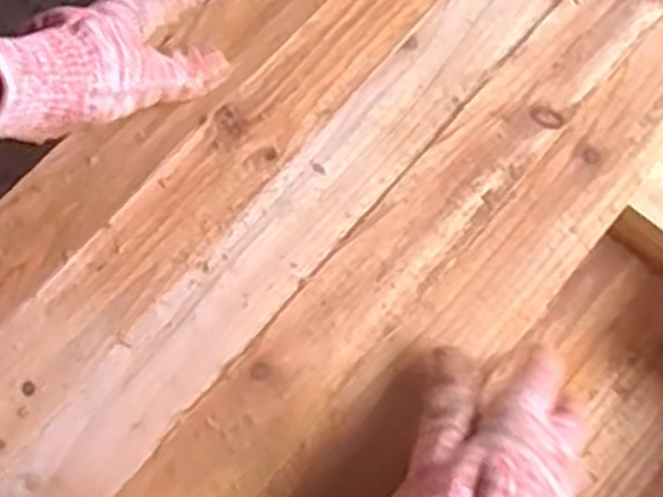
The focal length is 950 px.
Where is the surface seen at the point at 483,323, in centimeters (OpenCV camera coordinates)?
(8.0, 4.0, 51.1)

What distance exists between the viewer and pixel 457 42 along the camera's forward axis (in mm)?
566

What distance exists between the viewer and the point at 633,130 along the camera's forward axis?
1.832 ft

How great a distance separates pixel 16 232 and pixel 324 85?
192 mm

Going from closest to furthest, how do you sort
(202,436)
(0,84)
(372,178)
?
1. (0,84)
2. (202,436)
3. (372,178)

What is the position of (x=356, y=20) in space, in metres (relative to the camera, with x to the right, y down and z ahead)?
(0.014, -0.135, 0.564)

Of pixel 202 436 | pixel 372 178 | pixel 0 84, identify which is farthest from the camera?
pixel 372 178

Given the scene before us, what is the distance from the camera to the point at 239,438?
0.476m

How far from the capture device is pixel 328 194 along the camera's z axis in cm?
52.6

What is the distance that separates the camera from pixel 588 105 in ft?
1.837

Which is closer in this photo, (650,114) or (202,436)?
(202,436)

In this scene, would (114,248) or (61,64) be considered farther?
(114,248)

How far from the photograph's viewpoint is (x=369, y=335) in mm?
500

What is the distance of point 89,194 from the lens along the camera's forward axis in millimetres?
509

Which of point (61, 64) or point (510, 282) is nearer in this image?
point (61, 64)

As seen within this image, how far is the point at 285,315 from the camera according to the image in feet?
1.639

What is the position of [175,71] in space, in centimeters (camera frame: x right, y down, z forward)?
(-8.5, -9.6, 51.1)

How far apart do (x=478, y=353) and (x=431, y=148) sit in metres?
0.118

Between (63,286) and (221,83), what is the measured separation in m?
0.145

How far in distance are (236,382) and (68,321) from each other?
0.306ft

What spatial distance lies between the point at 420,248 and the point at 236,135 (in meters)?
0.120

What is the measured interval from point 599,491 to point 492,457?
0.167 metres

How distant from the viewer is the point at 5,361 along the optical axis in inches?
18.79
